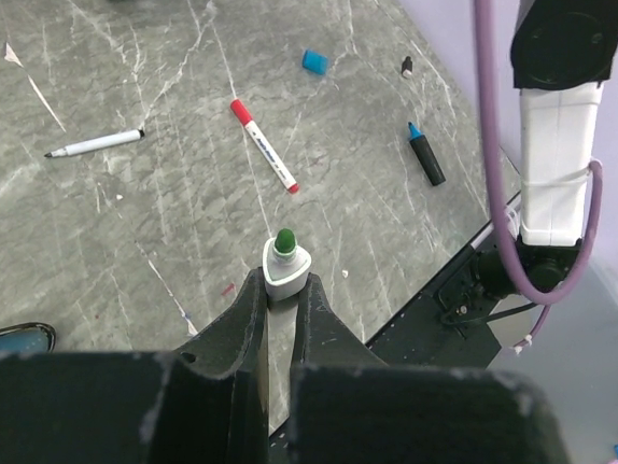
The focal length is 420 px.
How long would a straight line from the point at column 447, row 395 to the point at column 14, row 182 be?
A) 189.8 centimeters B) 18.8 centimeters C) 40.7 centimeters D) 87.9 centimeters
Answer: C) 40.7 centimeters
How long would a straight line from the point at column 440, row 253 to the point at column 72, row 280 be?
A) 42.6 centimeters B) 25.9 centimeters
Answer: A) 42.6 centimeters
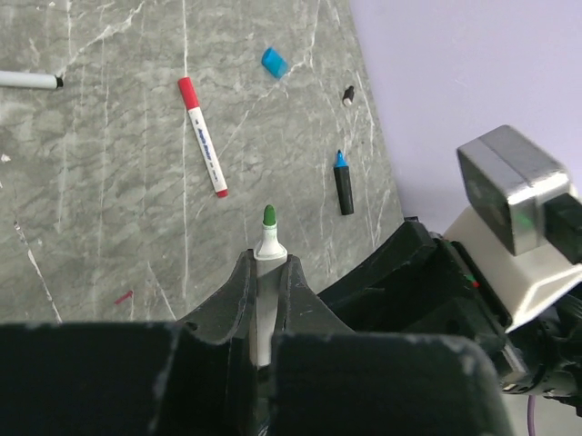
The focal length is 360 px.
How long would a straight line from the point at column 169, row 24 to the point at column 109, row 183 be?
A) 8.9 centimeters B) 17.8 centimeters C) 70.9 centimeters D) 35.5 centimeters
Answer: B) 17.8 centimeters
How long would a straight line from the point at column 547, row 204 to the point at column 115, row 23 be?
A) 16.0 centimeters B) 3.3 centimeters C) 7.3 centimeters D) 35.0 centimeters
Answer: D) 35.0 centimeters
